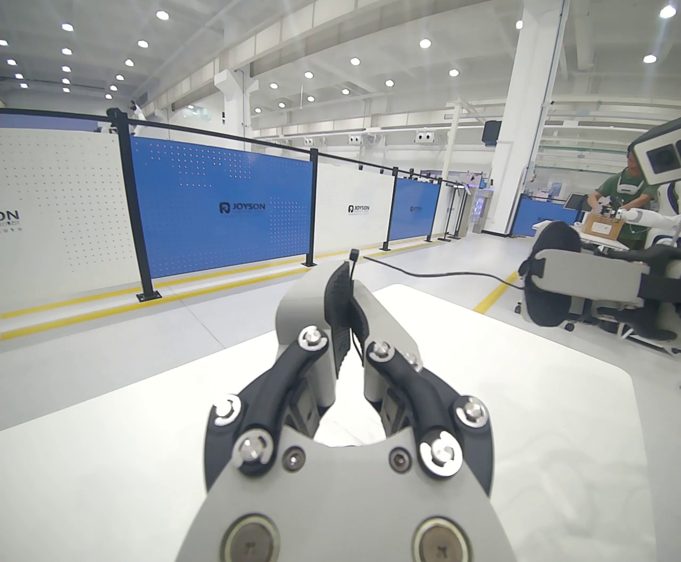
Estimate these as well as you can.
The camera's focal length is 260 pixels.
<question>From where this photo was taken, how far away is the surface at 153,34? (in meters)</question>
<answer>4.48 m</answer>
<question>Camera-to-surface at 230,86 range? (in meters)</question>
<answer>5.57 m</answer>
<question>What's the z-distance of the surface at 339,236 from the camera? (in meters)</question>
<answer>3.01 m</answer>
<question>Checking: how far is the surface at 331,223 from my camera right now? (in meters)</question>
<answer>2.84 m</answer>
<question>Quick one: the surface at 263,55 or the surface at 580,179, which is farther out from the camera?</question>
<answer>The surface at 263,55</answer>
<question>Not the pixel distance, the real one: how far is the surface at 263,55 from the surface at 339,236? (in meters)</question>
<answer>5.51 m</answer>
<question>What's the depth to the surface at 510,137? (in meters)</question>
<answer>4.10 m</answer>
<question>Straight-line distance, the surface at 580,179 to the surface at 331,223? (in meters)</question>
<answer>5.10 m</answer>
